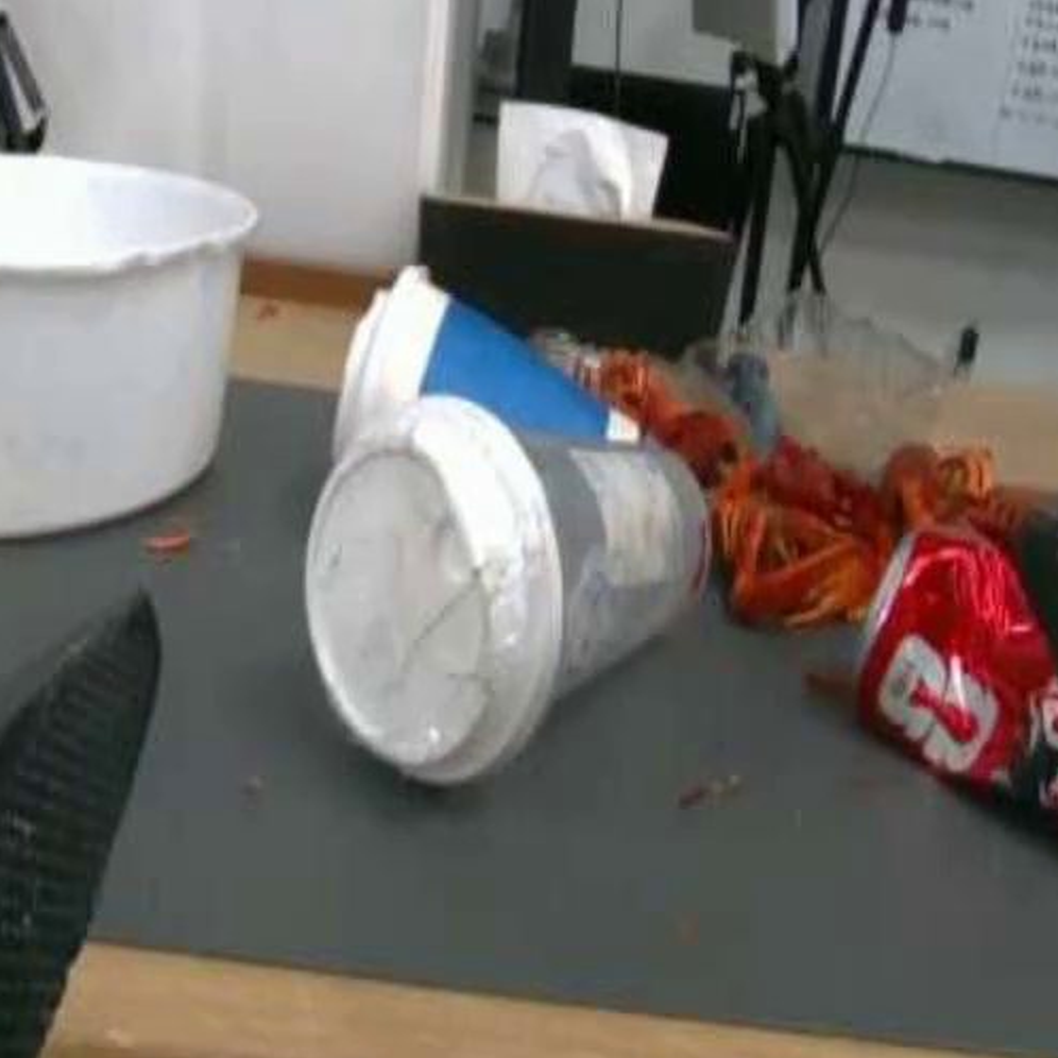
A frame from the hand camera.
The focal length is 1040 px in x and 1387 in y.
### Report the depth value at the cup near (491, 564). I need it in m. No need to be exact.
0.29 m.

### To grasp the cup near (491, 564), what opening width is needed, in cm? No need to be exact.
12 cm, roughly.

